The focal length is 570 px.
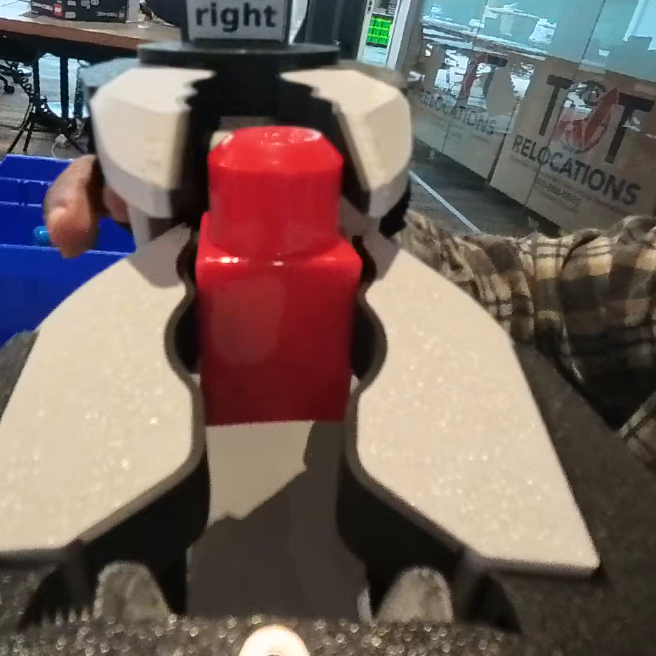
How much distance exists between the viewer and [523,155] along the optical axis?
10.056ft

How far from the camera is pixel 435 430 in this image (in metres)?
0.081

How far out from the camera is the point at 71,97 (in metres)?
3.535

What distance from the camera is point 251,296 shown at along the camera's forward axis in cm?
10.7

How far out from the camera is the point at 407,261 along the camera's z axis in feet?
0.378

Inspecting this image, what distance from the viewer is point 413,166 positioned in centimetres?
391.8

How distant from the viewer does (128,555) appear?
6.8 cm

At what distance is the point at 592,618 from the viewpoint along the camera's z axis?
0.206 feet

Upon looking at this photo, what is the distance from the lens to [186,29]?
210 millimetres

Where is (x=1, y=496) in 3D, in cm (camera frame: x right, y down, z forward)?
(-3.9, 1.9, 6.6)
